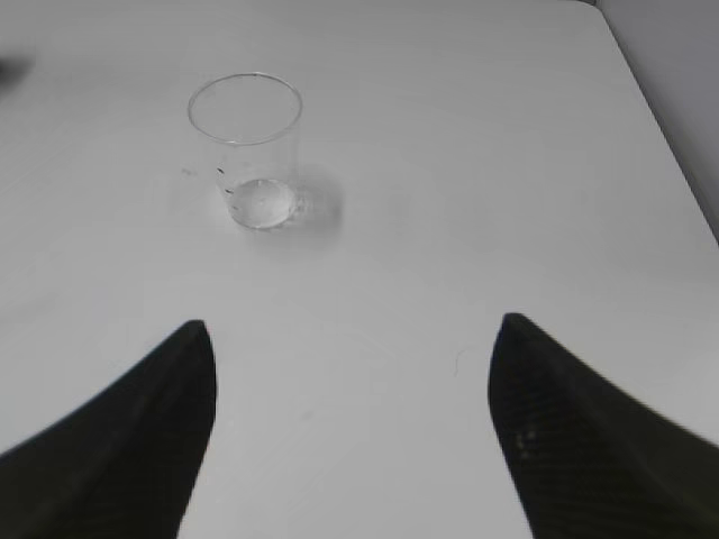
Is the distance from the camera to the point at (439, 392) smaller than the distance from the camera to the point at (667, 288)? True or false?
true
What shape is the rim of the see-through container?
Round, like a circle
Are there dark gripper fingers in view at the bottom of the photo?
Yes, two dark fingers reach in from the bottom corners.
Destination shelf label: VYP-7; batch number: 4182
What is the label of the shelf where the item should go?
The item should go to the shelf labelled VYP-7.
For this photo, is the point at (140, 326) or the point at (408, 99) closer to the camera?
point at (140, 326)
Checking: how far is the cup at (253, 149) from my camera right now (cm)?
33.2
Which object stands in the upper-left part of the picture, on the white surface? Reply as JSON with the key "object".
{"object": "clear cup"}
